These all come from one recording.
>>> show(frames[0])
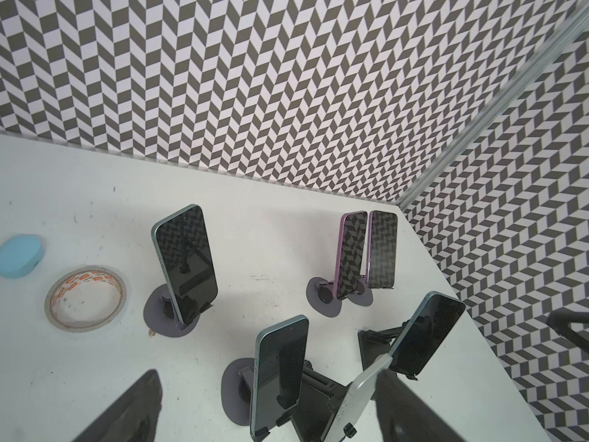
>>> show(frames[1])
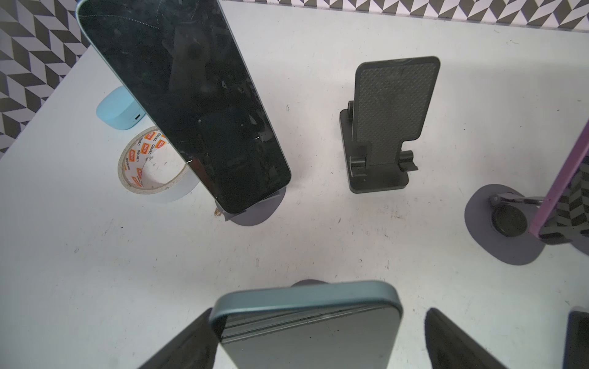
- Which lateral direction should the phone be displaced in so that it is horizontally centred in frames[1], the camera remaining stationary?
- right
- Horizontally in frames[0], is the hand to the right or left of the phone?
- right
